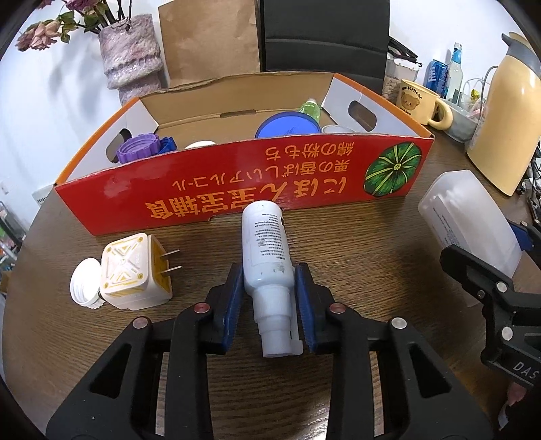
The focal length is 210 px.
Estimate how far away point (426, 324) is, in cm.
9.8
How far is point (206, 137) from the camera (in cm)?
25.9
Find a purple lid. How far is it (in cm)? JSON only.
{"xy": [143, 146], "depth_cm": 18.7}
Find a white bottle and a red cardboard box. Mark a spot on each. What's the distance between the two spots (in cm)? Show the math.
White bottle: pixel (269, 278), depth ≈ 10.0 cm
Red cardboard box: pixel (378, 161), depth ≈ 13.7 cm
Gap in the image plane ≈ 10.8 cm
Depth gap = 13.7 - 10.0 = 3.7 cm
Total distance = sqrt(gap in the image plane^2 + depth gap^2) = sqrt(10.8^2 + 3.7^2) = 11.4 cm
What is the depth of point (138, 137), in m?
0.203
